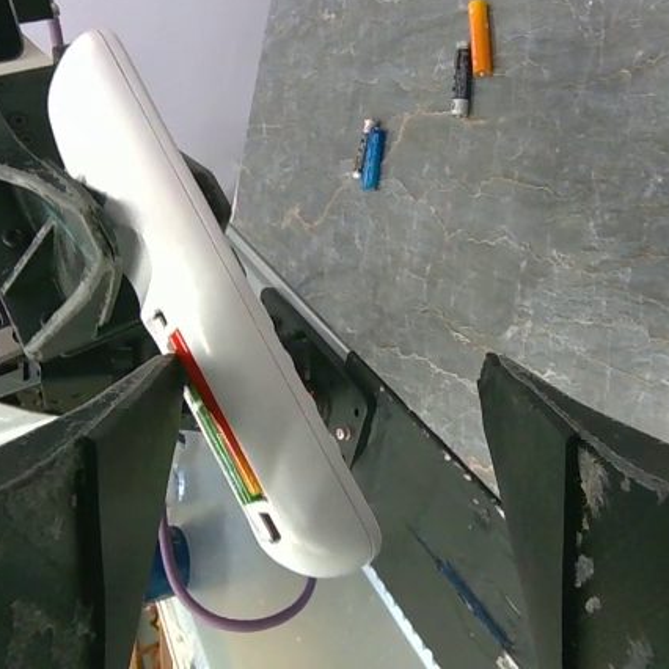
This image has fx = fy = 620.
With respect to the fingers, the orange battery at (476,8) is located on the right.
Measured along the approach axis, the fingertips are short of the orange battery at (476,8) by 26 centimeters.
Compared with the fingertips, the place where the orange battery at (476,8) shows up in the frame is higher.
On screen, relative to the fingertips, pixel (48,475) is lower.
